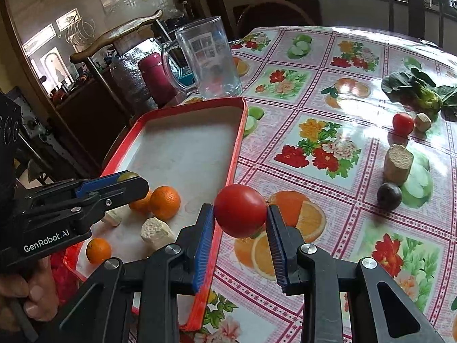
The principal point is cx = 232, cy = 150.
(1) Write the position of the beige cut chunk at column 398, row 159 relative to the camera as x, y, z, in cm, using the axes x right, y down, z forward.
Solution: (16.3, 0.3, 16.5)
